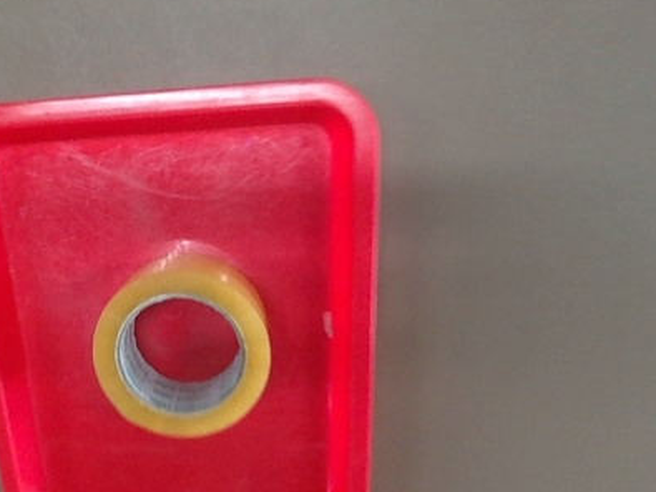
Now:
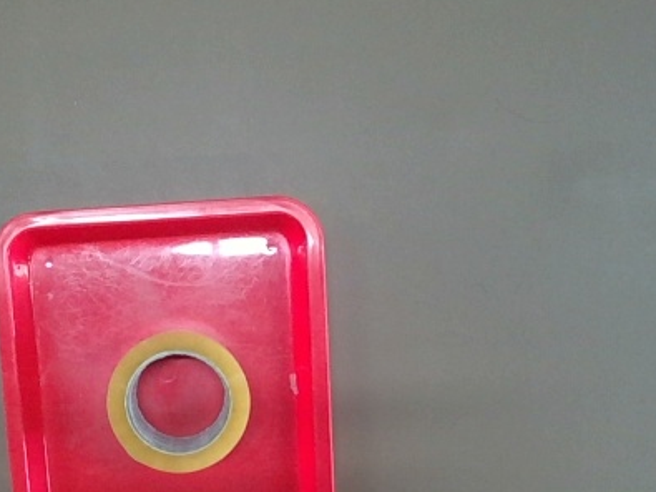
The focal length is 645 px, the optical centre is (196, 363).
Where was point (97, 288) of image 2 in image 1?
[80, 201]
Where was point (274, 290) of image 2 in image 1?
[310, 204]
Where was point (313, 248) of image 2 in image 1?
[362, 152]
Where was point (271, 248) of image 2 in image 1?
[308, 147]
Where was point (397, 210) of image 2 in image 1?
[487, 92]
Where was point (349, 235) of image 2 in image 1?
[416, 129]
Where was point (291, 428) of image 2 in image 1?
[323, 375]
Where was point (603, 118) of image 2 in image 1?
out of view
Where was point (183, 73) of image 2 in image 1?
out of view
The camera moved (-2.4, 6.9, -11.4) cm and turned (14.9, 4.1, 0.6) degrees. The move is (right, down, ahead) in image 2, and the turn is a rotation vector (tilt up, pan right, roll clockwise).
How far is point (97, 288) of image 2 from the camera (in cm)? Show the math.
Same point in image 1: (80, 201)
Lens distortion: small
Corrected for the turn = (80, 201) rotated by (-14.9, -4.1, -0.6) degrees = (35, 372)
Parallax in y = 372 - 288 = 84 px
Pixels from centre = 372 - 363 = 9 px
Depth = (focal length × move down - pixels from centre × move ahead) / parallax = (645 × 6.9 - 9 × (-11.4)) / 84 = (4450.5 - (-102.6)) / 84 = 4553.1 / 84 = 54.2 cm
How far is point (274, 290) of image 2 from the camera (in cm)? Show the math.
Same point in image 1: (310, 204)
Lens distortion: small
Corrected for the turn = (310, 204) rotated by (-14.9, -4.1, -0.6) degrees = (259, 375)
Parallax in y = 375 - 290 = 85 px
Pixels from centre = 375 - 363 = 12 px
Depth = (focal length × move down - pixels from centre × move ahead) / parallax = (645 × 6.9 - 12 × (-11.4)) / 85 = (4450.5 - (-136.8)) / 85 = 4587.3 / 85 = 54.0 cm
